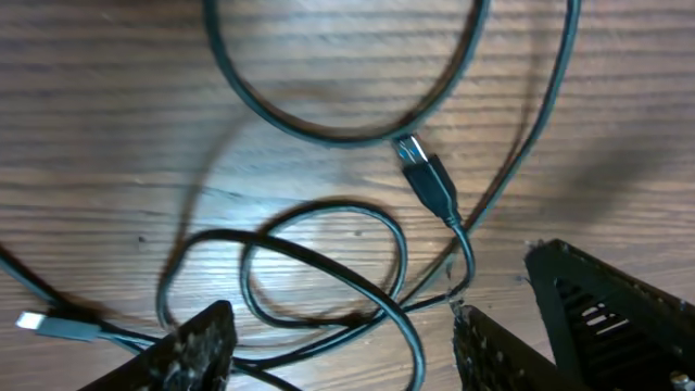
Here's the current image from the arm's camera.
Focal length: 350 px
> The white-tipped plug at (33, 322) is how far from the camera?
Depth: 16.0cm.
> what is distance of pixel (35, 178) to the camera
12.7cm or so.
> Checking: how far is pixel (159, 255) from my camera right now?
That's 16.0cm.
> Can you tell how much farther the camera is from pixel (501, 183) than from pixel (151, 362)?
That's about 12.2cm.
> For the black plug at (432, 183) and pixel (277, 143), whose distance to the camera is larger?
The black plug at (432, 183) is deeper.
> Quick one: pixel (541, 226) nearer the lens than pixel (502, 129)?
no
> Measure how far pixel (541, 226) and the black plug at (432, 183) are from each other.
Approximately 9.4cm.
